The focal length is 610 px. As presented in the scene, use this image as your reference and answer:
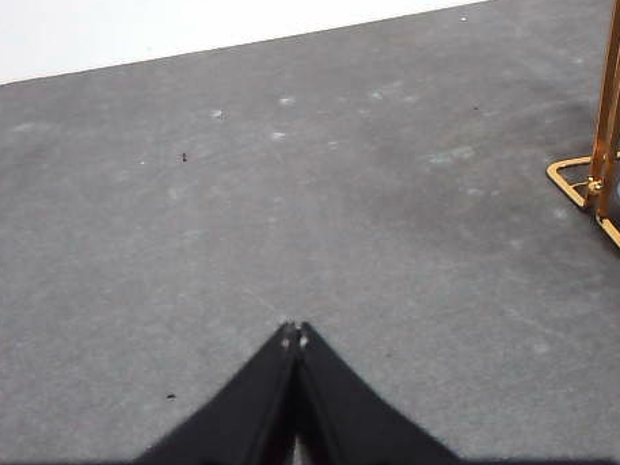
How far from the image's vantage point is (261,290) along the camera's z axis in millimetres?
343

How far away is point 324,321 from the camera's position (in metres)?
0.316

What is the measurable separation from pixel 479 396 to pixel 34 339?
0.230 metres

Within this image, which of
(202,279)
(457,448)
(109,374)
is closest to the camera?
(457,448)

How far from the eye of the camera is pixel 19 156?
21.01 inches

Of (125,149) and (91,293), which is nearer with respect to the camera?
(91,293)

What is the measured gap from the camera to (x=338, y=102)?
548mm

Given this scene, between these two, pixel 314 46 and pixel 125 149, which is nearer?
pixel 125 149

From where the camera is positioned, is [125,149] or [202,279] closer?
[202,279]

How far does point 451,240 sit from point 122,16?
510mm

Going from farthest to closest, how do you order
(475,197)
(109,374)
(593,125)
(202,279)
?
(593,125) → (475,197) → (202,279) → (109,374)

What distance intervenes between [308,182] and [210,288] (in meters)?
0.122

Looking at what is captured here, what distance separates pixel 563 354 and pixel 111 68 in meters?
0.606

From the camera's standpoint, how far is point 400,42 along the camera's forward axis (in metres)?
0.656

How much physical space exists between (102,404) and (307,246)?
0.479 ft

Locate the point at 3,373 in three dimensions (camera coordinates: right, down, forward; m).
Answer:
(-0.156, 0.072, 0.313)

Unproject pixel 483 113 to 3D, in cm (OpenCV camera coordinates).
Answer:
(13.8, -9.5, 49.2)

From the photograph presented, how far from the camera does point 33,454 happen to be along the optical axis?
26.9cm

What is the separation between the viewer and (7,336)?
33.5 centimetres

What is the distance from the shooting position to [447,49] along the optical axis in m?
0.622

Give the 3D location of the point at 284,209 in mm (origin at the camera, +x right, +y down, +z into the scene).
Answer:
(-17, -15, 410)

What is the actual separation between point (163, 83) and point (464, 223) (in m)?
0.403

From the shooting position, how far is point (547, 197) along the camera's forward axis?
1.258 ft
